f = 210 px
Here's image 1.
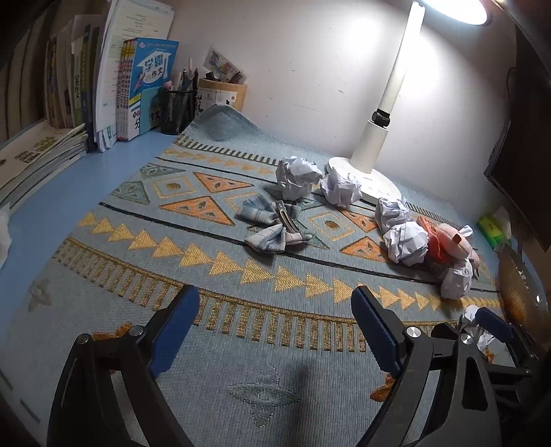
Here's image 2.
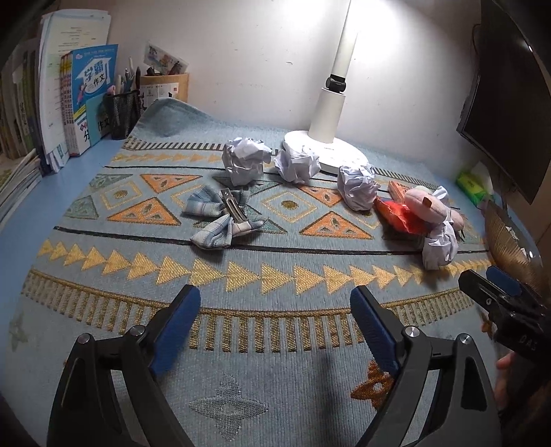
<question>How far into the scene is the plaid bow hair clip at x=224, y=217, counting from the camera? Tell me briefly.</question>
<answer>17.8 centimetres or so.</answer>
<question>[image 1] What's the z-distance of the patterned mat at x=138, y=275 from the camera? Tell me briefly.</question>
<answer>Maybe 13.8 centimetres.</answer>
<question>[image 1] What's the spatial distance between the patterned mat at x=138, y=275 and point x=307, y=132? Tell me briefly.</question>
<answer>~40.0 centimetres</answer>
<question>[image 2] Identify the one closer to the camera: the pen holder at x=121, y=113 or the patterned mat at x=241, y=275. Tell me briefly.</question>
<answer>Closer: the patterned mat</answer>
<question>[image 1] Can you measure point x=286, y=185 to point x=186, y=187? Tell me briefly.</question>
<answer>11.9 centimetres</answer>
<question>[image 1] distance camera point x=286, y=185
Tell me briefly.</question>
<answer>Somewhere near 24.4 centimetres.</answer>
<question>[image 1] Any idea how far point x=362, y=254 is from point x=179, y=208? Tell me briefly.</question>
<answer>They're about 20.2 centimetres apart.</answer>
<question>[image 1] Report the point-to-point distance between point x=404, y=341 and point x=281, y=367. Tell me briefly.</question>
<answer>Just about 8.3 centimetres.</answer>
